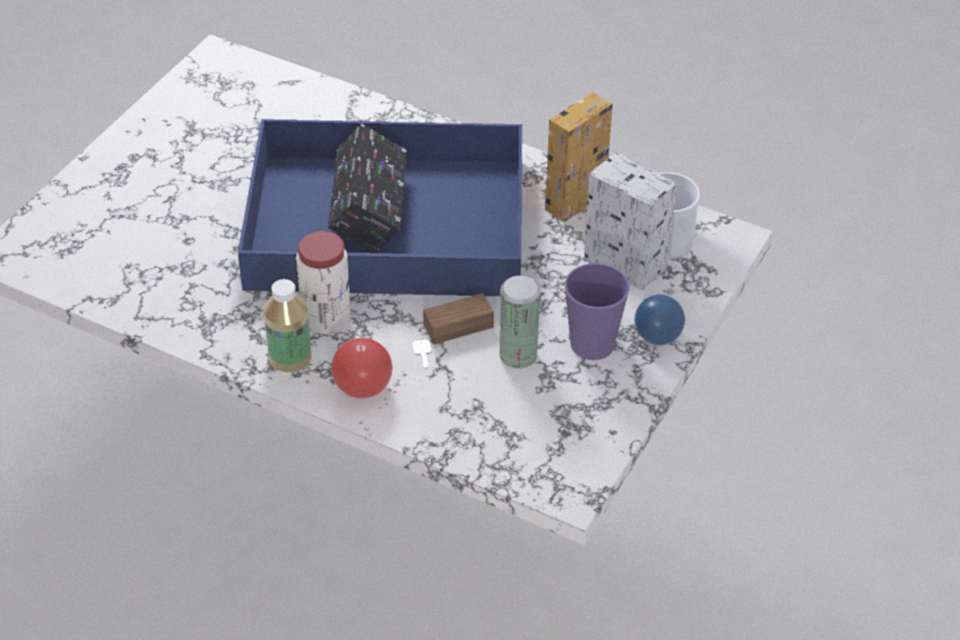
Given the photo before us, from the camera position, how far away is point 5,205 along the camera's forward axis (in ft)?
12.338

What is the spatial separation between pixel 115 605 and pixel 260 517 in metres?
0.304

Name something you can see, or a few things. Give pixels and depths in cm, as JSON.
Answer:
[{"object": "key", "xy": [422, 350], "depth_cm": 243.8}, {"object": "cup", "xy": [595, 308], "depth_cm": 234.1}]

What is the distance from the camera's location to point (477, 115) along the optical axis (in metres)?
3.990

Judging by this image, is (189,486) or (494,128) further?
(189,486)

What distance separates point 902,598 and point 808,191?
1.076 meters

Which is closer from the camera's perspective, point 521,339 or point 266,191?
point 521,339

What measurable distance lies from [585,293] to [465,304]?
6.69 inches

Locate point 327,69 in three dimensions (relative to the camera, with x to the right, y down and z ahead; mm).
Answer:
(-357, -586, 4105)

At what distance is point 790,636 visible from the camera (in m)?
3.002

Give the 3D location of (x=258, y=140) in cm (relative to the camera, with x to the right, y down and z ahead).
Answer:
(-33.4, -27.1, 264.3)

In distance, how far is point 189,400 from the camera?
3371 millimetres

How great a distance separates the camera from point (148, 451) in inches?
129.14

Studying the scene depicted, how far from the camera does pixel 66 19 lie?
4.235 metres

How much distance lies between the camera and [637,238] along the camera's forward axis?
2.471 m

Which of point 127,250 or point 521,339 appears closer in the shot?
point 521,339

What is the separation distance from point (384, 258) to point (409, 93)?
1633 millimetres

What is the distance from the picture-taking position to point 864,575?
3094 millimetres
